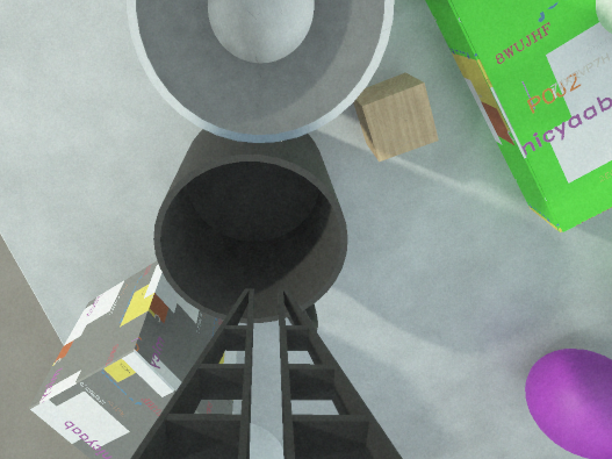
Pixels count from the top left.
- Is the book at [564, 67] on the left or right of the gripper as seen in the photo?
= right
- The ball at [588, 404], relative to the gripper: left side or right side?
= right
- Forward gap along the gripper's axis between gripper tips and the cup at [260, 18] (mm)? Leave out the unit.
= 102
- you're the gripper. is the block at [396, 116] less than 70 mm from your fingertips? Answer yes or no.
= no
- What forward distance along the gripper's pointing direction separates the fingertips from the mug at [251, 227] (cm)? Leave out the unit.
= 10.1
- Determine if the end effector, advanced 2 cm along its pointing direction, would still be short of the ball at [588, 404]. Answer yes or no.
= yes
